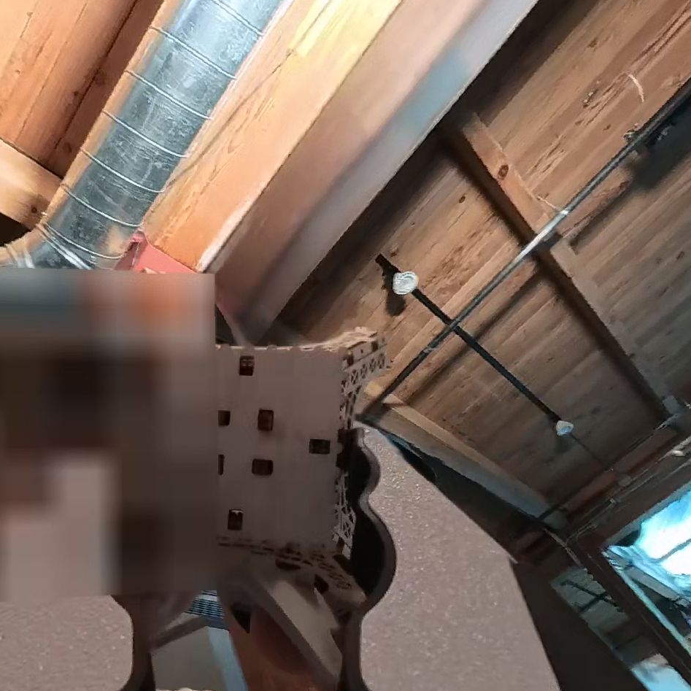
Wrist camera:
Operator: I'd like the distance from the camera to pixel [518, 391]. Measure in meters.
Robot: Approx. 4.573 m
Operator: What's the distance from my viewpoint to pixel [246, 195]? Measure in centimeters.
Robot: Approx. 223.0 cm
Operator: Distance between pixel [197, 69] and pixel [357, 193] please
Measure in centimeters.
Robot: Approx. 57.4 cm
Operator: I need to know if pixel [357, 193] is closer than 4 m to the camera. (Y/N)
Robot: Y
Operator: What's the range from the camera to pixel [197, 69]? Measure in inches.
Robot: Approx. 68.1 in
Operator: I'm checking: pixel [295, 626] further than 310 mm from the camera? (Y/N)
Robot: N
